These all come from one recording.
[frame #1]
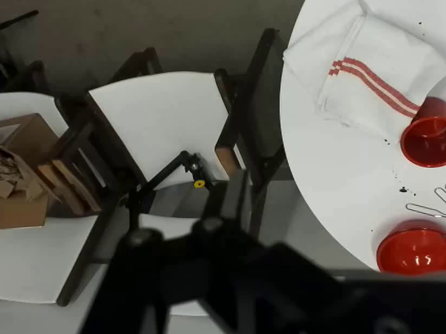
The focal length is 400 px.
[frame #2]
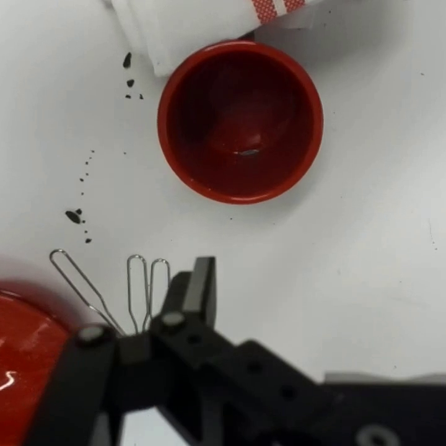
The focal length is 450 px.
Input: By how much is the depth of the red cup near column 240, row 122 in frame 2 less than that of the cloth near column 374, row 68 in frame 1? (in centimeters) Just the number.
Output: 27.0
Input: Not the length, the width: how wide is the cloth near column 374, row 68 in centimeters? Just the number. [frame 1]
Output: 21.0
